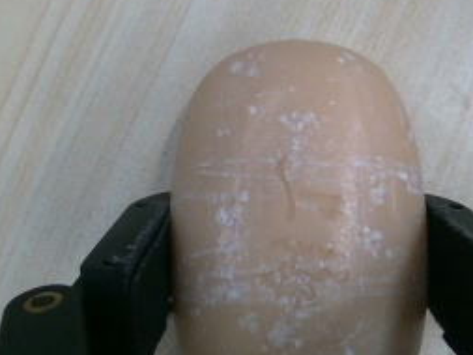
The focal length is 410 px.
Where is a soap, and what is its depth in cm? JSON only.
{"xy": [296, 225], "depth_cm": 7.2}
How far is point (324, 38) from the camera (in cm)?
11.6
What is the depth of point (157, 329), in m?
0.08
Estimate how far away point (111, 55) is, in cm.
11.7
